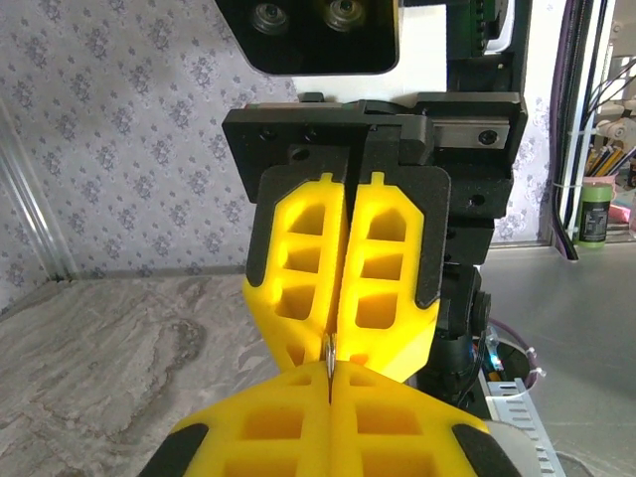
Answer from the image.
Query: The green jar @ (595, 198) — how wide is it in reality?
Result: approximately 2 in
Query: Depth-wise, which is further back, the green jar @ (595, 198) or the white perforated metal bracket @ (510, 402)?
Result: the green jar
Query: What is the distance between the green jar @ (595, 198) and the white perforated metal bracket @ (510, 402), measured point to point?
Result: approximately 17 in
